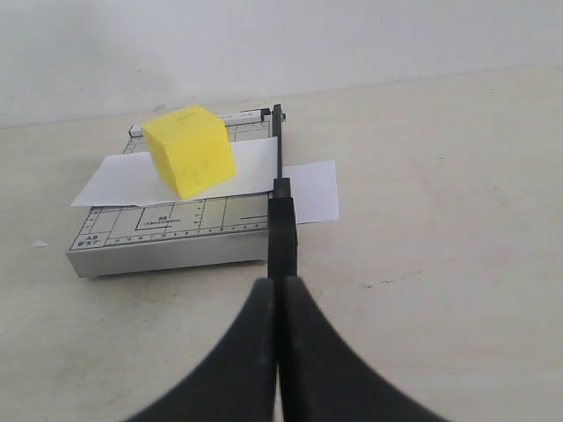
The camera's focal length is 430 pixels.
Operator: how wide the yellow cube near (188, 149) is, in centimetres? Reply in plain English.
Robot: The yellow cube near (188, 149) measures 7.7 centimetres across.
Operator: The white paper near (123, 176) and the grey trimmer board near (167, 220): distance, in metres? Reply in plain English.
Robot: Between the white paper near (123, 176) and the grey trimmer board near (167, 220), the distance is 0.104 metres.
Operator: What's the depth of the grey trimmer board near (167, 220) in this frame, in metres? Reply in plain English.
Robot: The camera is separated from the grey trimmer board near (167, 220) by 0.390 metres.
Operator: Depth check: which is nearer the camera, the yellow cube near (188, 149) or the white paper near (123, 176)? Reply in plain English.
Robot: Between the yellow cube near (188, 149) and the white paper near (123, 176), the lens is nearest to the yellow cube.
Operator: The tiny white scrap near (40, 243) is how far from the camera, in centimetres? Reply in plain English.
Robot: From where the picture was taken, the tiny white scrap near (40, 243) is about 44.7 centimetres away.
